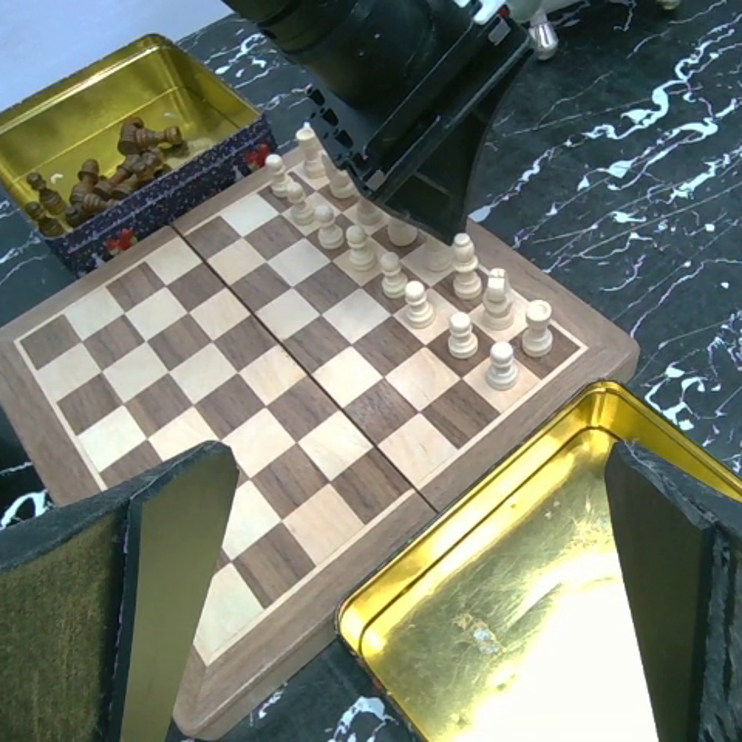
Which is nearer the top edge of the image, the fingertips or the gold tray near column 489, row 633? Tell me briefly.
The fingertips are nearer the top of the image than the gold tray near column 489, row 633.

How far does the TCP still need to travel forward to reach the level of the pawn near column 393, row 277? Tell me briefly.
Looks like 21.4 centimeters.

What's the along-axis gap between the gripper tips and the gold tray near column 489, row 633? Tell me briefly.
2.5 centimeters more.

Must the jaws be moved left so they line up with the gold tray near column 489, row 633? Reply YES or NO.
NO

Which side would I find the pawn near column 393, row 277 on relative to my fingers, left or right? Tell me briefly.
left

